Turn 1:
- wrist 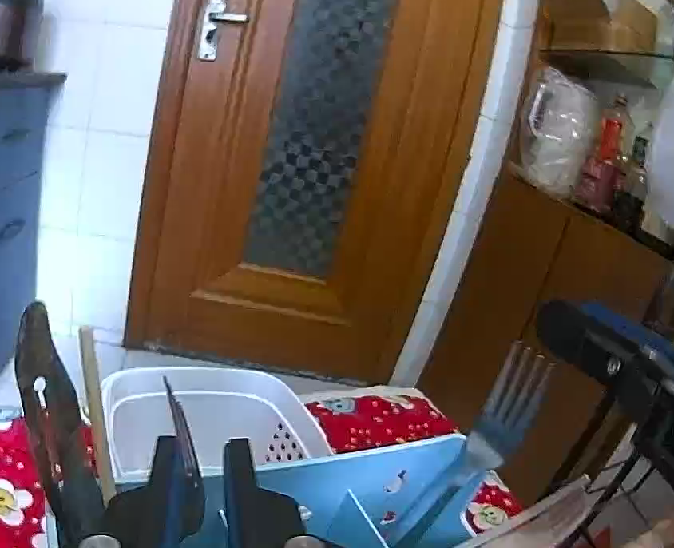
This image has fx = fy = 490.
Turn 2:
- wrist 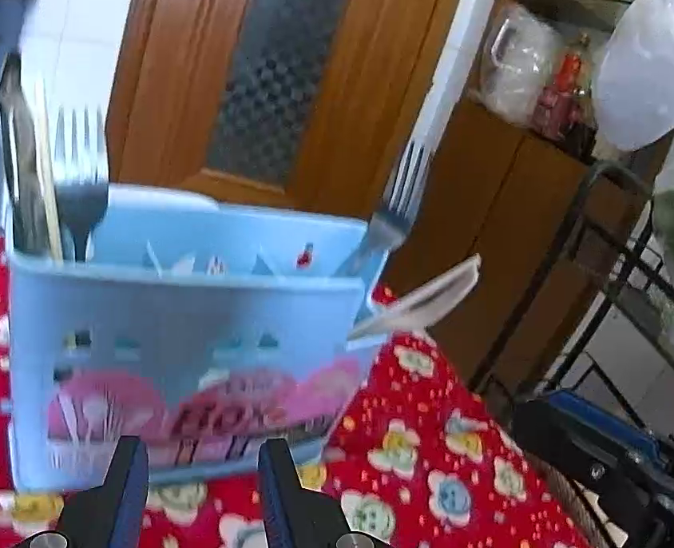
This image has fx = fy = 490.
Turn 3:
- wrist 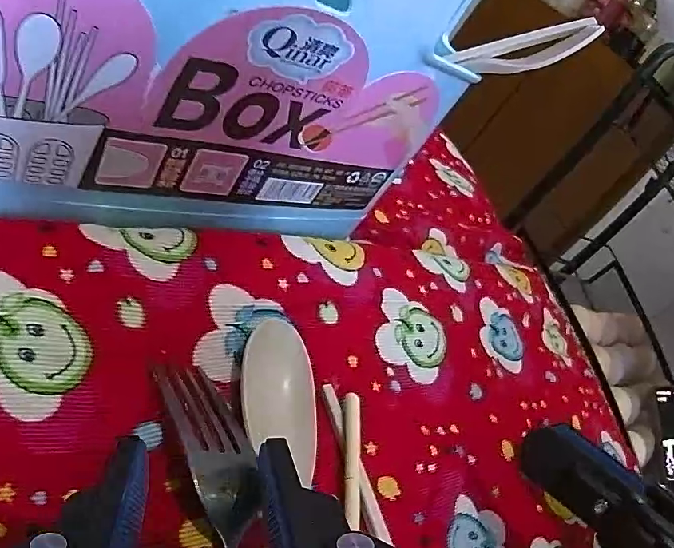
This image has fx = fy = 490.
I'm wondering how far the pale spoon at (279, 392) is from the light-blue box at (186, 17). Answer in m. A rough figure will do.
0.1 metres
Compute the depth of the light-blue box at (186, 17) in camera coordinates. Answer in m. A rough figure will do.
0.1 metres
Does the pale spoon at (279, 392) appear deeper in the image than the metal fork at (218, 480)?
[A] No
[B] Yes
B
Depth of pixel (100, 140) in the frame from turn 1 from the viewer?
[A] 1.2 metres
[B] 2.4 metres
A
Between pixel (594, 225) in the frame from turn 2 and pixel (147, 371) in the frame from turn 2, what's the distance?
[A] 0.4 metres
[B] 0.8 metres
A
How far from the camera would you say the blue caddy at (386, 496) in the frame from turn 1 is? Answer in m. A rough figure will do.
0.2 metres
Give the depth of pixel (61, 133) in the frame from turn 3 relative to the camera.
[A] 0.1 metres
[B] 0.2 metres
A
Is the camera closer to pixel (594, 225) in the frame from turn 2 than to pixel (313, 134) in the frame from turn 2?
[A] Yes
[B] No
A
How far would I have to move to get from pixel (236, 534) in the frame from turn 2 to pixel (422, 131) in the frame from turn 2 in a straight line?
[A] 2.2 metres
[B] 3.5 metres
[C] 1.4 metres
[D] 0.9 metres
C
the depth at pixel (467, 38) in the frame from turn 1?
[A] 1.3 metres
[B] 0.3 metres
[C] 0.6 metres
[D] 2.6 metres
A
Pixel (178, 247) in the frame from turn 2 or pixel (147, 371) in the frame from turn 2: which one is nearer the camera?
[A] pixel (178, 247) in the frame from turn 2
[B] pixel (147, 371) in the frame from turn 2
B
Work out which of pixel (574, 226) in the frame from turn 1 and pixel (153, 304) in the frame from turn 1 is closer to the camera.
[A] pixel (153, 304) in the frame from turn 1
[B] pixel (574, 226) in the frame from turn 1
B
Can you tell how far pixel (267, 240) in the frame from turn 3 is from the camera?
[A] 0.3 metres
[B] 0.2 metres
B
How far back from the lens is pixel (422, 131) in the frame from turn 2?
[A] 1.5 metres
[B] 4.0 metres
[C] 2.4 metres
A
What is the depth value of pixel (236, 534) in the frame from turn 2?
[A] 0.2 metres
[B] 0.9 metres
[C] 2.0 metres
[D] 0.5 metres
A
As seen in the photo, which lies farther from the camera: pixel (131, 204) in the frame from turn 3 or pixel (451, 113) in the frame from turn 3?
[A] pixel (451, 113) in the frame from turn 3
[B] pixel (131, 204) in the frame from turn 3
A
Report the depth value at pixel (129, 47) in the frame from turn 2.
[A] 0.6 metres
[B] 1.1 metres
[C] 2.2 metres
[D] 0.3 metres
B
